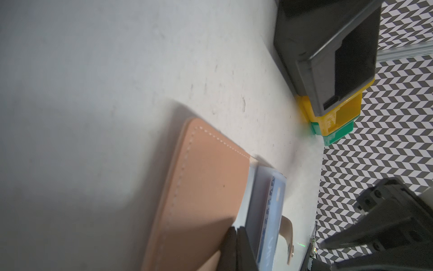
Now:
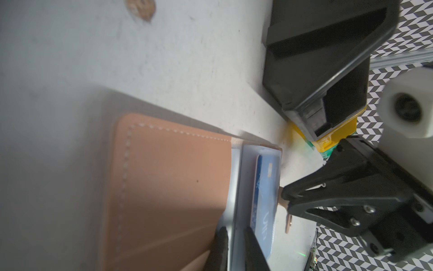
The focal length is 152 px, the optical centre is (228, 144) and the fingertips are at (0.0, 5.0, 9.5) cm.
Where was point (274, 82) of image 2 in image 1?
[286, 38]
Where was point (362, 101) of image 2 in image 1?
[369, 72]
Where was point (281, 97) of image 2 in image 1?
[293, 54]
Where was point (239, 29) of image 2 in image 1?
out of view
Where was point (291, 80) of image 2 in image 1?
[304, 35]
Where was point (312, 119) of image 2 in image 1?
[321, 85]
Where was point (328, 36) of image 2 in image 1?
out of view
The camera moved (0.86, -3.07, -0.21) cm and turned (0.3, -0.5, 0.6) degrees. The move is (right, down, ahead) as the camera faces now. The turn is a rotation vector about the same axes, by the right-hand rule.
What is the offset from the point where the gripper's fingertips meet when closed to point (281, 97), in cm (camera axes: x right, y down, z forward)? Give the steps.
Same point in image 1: (293, 54)
Lens distortion: small
Corrected for the turn = (293, 54) rotated by (-0.3, 0.5, -0.6) degrees = (293, 54)
Disparity in y = 54 - 97 = -43 px
Pixels from centre = 54 - 144 = -90 px
Depth = (focal length * move down - pixels from centre * move ahead) / disparity = (152 * (-3.07) - (-90) * (-0.21)) / (-43) = (-466.64 - 18.9) / (-43) = -485.54 / (-43) = 11.3 cm
Right of the camera: about 4.0 cm
Down from the camera: about -3.3 cm
From the fingertips = (right, down, depth) - fingertips = (4.0, -3.3, 11.3) - (0.0, 5.0, 9.5) = (4.0, -8.3, 1.8) cm
If I closed now, would that point be between the fingertips? no
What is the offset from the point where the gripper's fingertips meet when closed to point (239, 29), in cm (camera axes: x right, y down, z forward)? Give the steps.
Same point in image 1: out of view, so can't triangulate
Estimated depth: about 9.5 cm
Right of the camera: about 0.7 cm
Down from the camera: about -6.7 cm
From the fingertips = (right, down, depth) - fingertips = (0.7, -6.7, 9.5) - (0.0, 5.0, 9.5) = (0.7, -11.7, 0.0) cm
If I closed now, would that point be between the fingertips? no
